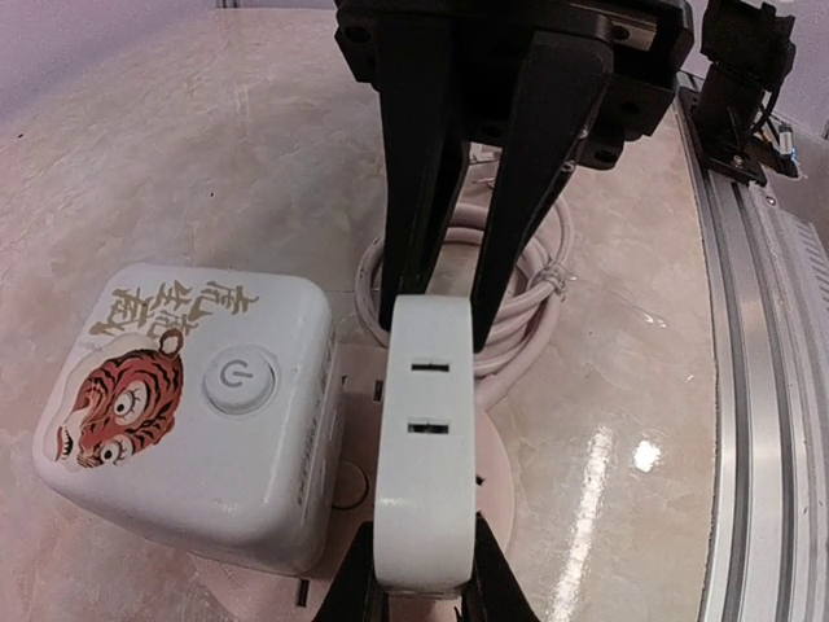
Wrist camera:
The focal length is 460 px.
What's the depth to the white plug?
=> 6.9 cm
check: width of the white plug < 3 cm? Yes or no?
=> yes
